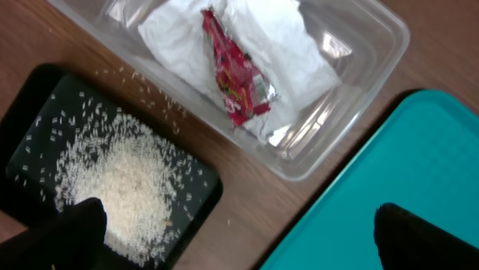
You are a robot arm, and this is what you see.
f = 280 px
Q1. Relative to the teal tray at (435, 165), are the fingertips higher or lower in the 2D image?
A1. The fingertips are lower in the 2D image.

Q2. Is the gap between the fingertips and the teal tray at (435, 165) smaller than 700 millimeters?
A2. yes

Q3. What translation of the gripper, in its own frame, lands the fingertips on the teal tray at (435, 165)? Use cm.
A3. The TCP reaches the teal tray at (435, 165) after a tool-frame translation of 25.4 centimeters to the right, 15.0 centimeters down and 23.2 centimeters forward.

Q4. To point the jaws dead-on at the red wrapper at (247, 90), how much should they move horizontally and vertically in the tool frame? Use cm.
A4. It's 0.6 centimeters to the right and 4.3 centimeters down in the gripper's frame.

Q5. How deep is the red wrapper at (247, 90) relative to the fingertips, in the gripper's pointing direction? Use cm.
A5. 22.6 centimeters more.

